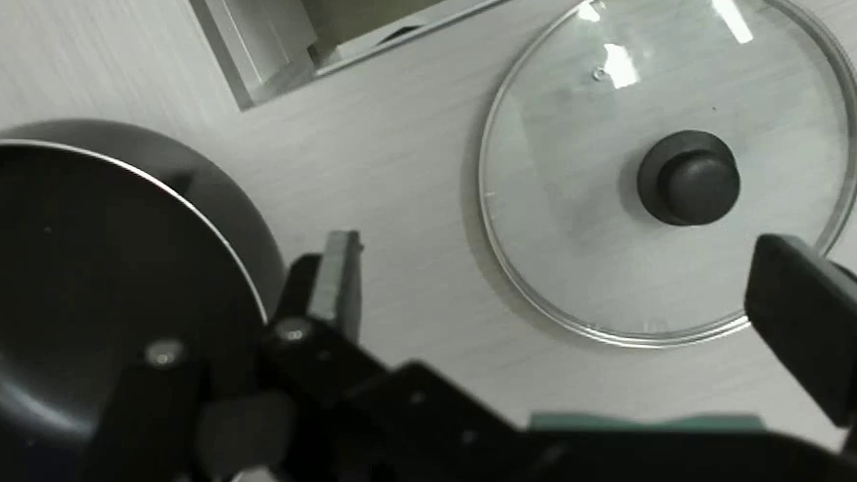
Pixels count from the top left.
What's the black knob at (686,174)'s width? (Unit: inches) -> Probably around 2.4 in.
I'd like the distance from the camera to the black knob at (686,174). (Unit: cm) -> Somewhere near 43.5 cm.
